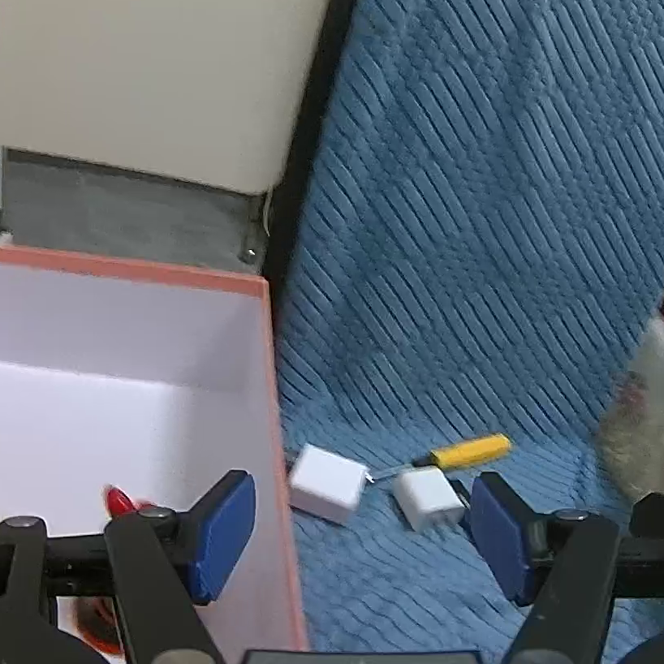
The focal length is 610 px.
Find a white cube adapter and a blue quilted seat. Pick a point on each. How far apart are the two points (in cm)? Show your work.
White cube adapter: at (326, 484), depth ≈ 44.5 cm
Blue quilted seat: at (548, 51), depth ≈ 43.2 cm
Difference in the image plane ≈ 38.0 cm
Depth difference = 44.5 − 43.2 = 1.3 cm
Distance = √(difference in the image plane² + depth difference²) = √(38.0² + 1.3²) = 38.0 cm
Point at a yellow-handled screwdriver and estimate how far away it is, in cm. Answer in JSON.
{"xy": [480, 450], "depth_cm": 55.0}
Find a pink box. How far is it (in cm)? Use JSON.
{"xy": [79, 373], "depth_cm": 49.7}
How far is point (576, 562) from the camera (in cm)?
8.6
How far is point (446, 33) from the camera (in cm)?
42.0
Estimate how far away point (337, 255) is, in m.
0.491
